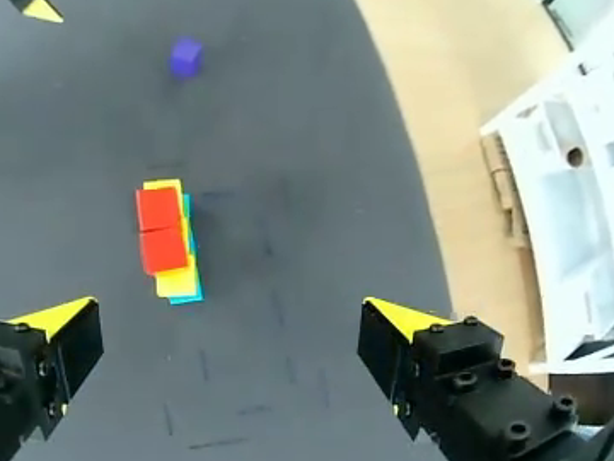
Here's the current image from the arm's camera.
How far away does point (446, 342) sit from the point where this was shot? Round it. Spell it out.
Three inches.
camera to point (266, 31) distance pls
Round it. Spell it out.
Seventeen inches.
Say how far point (505, 342) is from point (266, 31). Round it. Spell it out.
Sixty inches.
